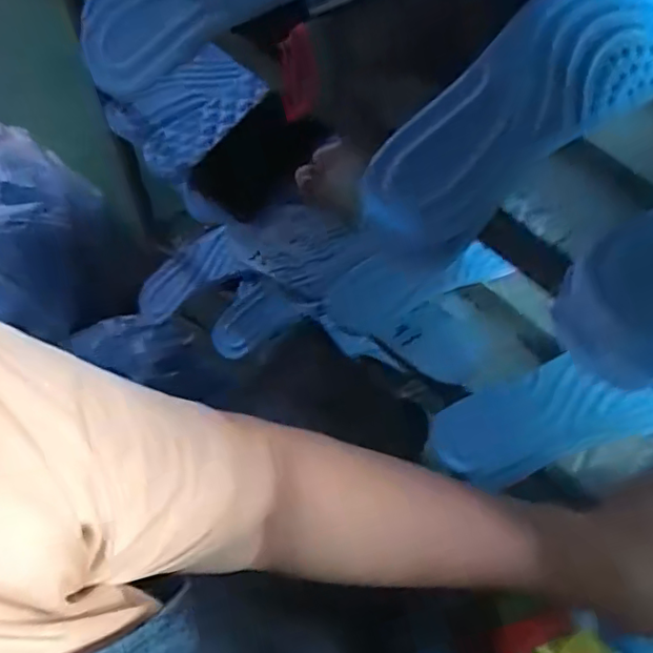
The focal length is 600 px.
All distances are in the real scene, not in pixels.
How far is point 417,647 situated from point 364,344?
0.259 metres

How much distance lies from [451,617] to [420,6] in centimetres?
45.7

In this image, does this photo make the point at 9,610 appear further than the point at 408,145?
No

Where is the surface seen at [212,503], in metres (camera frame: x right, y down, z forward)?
(-0.055, 0.088, 0.291)

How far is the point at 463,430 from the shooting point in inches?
17.92

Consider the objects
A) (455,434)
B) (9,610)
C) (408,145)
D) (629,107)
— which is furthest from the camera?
(455,434)

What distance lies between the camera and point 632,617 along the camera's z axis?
35.4 cm

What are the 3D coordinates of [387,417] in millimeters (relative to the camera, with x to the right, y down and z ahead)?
(56, 85, 535)

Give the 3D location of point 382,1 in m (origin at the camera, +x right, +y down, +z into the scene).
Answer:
(0.037, -0.202, 0.403)

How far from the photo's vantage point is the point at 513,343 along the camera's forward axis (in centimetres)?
54.0

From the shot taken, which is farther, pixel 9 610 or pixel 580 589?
pixel 580 589

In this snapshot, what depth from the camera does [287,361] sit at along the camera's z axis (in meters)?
0.534

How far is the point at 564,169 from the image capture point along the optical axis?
348 millimetres

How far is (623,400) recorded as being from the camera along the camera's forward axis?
456 mm

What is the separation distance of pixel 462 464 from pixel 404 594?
12.9 cm

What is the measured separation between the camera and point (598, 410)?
45.3 cm

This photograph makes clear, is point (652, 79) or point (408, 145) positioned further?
point (652, 79)

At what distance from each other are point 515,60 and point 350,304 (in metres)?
0.239

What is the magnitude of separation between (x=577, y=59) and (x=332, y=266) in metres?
0.242

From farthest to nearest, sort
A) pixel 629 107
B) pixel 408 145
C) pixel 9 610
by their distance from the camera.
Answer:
pixel 629 107 → pixel 408 145 → pixel 9 610

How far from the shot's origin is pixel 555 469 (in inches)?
18.29

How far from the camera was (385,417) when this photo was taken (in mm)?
536

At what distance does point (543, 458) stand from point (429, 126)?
26.5 centimetres
